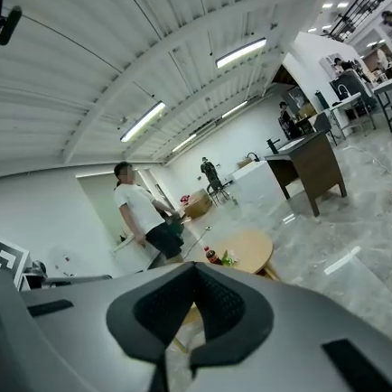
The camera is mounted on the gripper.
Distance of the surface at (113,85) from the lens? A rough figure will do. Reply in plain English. Around 1.5 meters.
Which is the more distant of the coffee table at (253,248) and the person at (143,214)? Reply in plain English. I'd go with the person.
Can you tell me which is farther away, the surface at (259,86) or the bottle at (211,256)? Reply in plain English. Farther: the surface at (259,86)
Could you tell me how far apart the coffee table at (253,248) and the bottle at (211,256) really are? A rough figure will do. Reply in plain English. Looks like 0.3 meters.
